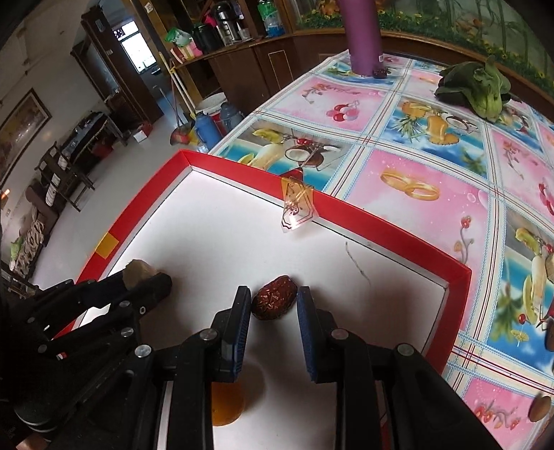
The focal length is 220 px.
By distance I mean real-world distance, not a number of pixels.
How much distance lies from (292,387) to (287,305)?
49mm

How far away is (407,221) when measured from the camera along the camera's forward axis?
0.461 feet

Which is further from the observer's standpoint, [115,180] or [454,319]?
[115,180]

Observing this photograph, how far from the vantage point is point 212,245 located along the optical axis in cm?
16.0

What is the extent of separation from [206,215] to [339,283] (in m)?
0.118

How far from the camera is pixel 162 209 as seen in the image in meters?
0.198

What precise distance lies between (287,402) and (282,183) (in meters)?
0.135

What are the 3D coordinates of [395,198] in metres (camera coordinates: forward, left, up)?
(0.153, -0.092, 0.021)

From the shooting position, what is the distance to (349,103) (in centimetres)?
24.6

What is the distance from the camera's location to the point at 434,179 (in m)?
0.152

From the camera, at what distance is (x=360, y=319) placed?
4.36 inches

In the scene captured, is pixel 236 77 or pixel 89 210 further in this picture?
pixel 89 210

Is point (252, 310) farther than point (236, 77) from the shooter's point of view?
No

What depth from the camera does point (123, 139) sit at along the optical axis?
2673mm

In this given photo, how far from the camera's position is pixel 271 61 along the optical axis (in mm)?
1037

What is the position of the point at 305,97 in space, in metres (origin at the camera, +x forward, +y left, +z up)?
(0.267, -0.039, 0.176)

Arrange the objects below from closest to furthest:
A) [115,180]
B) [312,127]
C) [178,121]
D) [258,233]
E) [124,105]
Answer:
[258,233], [312,127], [178,121], [115,180], [124,105]

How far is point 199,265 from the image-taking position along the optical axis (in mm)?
153

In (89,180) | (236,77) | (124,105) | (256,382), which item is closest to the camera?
(256,382)

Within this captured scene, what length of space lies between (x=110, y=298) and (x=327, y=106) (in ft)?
1.006

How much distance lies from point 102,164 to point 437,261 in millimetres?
4028

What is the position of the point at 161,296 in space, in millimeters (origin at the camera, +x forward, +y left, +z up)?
(132, 80, -49)

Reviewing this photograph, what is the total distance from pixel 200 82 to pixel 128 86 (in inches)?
70.10
